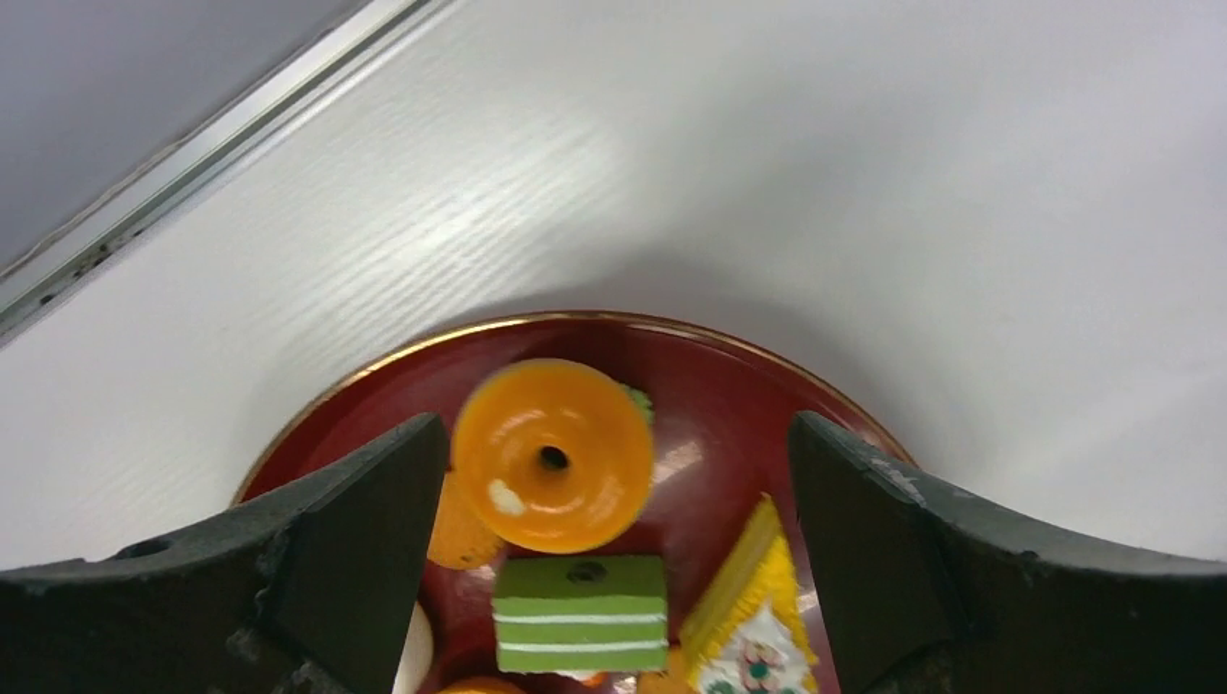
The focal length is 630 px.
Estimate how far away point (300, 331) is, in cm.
23.5
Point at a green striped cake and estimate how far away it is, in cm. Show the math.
Pixel: (580, 613)
Endpoints: (494, 614), (666, 614)
Span in the image = 666 - 494 = 172 px
True span ≈ 6.4 cm
Distance from the camera = focal length * true span / span in the image = 630 * 6.4 / 172 = 23.4 cm
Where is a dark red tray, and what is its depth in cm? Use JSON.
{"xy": [729, 391], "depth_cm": 23.3}
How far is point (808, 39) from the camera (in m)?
0.21
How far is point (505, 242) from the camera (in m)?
0.23
